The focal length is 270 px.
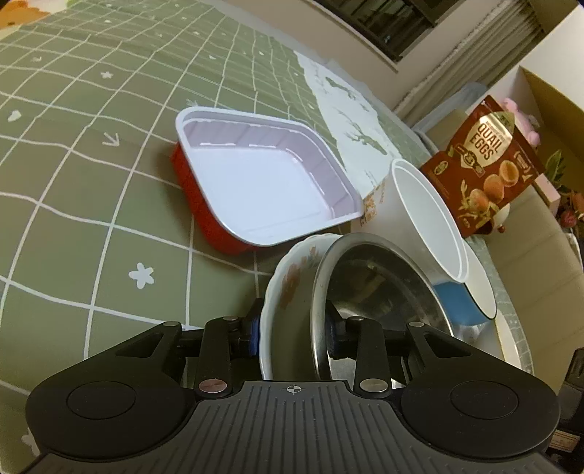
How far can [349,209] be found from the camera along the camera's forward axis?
0.258 m

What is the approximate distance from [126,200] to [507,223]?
1.158 metres

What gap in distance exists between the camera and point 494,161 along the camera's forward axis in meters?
0.581

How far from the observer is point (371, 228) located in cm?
24.2

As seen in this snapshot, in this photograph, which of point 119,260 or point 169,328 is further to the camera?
point 119,260

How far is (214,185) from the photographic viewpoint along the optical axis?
19.5 centimetres

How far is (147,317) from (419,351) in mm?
119

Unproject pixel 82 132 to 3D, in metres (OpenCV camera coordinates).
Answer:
(-0.150, -0.077, 0.140)

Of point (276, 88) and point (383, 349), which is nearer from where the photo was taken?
point (383, 349)

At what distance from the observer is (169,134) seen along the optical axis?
0.194 m

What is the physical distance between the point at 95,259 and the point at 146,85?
0.634 feet

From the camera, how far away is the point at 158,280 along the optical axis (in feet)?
0.430

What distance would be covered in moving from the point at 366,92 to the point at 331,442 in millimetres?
1200

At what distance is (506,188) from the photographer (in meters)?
0.592

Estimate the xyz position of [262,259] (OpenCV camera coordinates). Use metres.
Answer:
(-0.021, 0.013, 0.187)

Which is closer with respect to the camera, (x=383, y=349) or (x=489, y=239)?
(x=383, y=349)

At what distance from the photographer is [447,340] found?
0.077 metres
